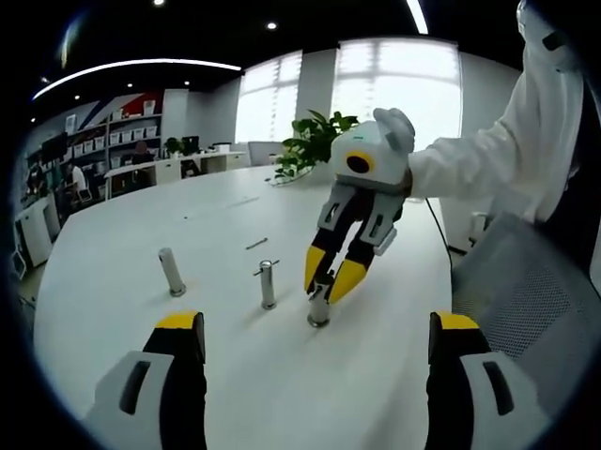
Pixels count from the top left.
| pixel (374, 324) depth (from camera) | 212 millimeters. |
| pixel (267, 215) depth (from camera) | 499 millimeters. |
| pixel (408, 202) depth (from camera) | 799 millimeters. |
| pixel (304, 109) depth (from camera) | 2690 millimeters. |
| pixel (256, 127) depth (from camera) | 3510 millimeters. |
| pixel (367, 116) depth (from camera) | 2275 millimeters. |
